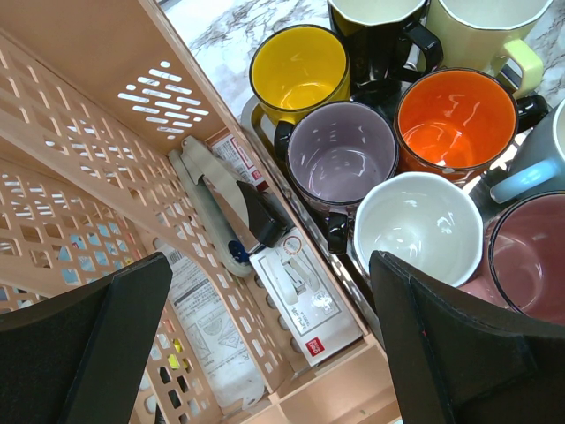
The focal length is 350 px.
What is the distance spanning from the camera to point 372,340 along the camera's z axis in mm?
240

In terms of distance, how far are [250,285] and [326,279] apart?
8.5 cm

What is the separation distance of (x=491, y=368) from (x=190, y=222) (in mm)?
269

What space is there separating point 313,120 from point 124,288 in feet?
0.736

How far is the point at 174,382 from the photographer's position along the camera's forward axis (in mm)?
289

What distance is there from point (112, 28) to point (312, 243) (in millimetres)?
216

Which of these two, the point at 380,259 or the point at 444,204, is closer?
the point at 380,259

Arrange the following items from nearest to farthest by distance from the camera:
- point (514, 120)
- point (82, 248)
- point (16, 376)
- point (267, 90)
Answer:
point (16, 376) → point (514, 120) → point (82, 248) → point (267, 90)

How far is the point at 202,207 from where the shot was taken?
0.335 metres

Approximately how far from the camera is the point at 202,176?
1.128 feet

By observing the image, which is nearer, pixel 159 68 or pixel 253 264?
pixel 159 68

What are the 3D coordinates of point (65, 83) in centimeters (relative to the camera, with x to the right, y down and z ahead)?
(-14.9, -9.0, 23.1)

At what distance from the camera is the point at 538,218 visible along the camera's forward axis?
23.2 cm

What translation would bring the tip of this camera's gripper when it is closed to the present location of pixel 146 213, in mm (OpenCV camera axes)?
(-85, -21, 77)

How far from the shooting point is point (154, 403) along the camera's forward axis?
0.340 m

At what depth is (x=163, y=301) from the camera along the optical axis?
5.60 inches

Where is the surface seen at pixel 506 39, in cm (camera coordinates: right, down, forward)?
(16.2, -13.0, 25.2)

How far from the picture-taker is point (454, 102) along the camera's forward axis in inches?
11.92

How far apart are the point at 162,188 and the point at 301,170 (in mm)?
121

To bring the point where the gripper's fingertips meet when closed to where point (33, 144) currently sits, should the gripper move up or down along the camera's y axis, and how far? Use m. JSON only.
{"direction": "up", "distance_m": 0.051}

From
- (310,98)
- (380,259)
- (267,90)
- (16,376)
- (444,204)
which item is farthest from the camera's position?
(310,98)

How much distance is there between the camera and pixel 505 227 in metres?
0.254

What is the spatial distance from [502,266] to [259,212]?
0.681ft

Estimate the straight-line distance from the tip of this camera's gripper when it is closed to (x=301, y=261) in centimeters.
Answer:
16.2

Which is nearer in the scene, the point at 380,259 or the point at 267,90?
the point at 380,259

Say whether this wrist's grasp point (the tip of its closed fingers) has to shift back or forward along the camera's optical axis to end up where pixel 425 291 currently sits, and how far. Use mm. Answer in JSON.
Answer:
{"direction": "back", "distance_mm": 54}

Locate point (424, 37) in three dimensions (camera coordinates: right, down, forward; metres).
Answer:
(0.108, -0.140, 0.268)
